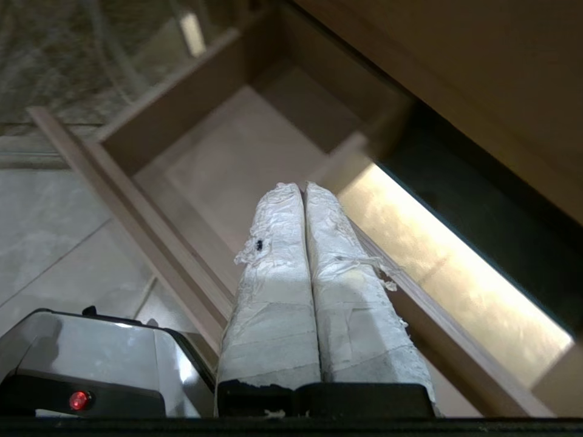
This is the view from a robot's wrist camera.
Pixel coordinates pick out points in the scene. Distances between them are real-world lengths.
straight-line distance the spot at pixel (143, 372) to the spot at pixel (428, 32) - 58.3 cm.
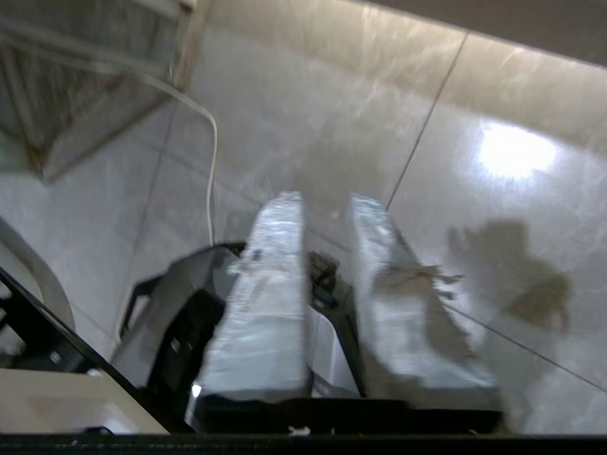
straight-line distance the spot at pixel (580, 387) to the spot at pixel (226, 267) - 61.9 cm.
